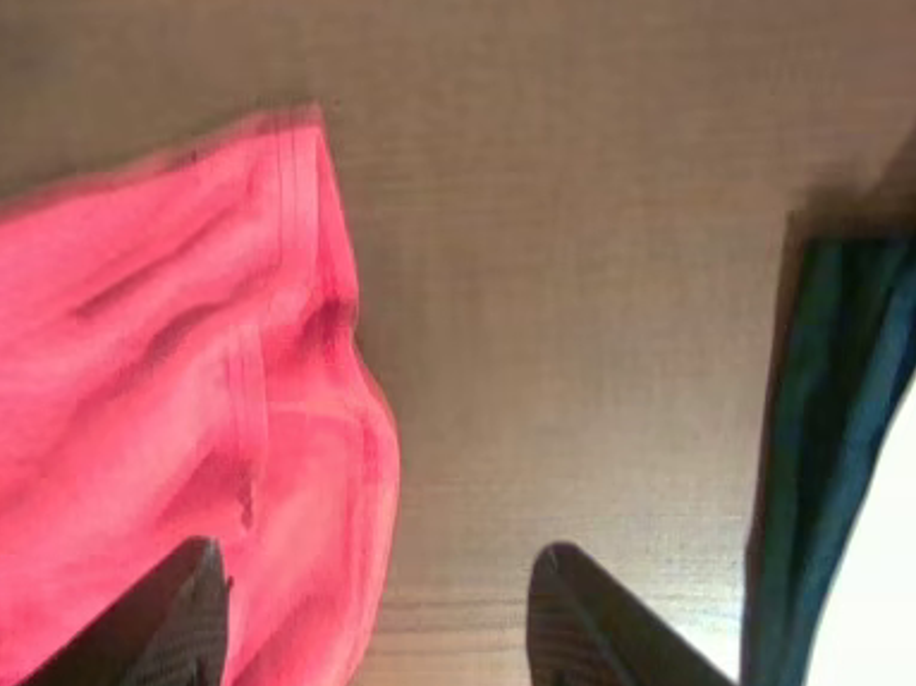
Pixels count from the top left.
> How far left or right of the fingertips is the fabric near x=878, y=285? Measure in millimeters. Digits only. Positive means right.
182
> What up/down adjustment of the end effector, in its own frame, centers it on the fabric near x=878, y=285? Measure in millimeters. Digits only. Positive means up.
-43
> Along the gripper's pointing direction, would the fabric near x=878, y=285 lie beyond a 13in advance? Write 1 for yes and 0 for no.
0
